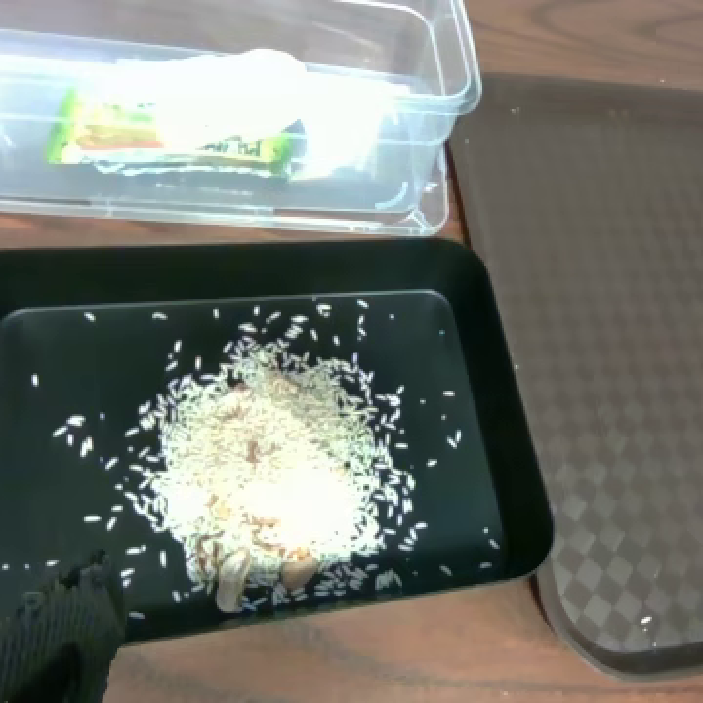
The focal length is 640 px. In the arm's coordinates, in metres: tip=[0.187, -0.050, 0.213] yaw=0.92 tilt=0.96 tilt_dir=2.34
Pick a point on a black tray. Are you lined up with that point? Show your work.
Black tray: pixel (47, 315)
Going straight down, the gripper lands at: (299, 651)
Error right in the picture ≈ -0.147 m
Error up in the picture ≈ 0.156 m
Picture right, in the arm's axes = (cos(yaw), sin(yaw)) = (cos(0.92), sin(0.92)) = (0.606, 0.796)
Picture up, in the arm's axes = (-sin(yaw), cos(yaw)) = (-0.796, 0.606)
Move = error right · picture right + error up · picture up = -0.147 · (0.606, 0.796) + 0.156 · (-0.796, 0.606) = (-0.213, -0.022) m
Target = tip + move = (0.187, -0.050) + (-0.213, -0.022) = (-0.026, -0.072) m
Length of the move = √((-0.213)² + (-0.022)²) = 0.214 m
Lined up (within 0.02 m)? 0.214 ≥ 0.02, so no
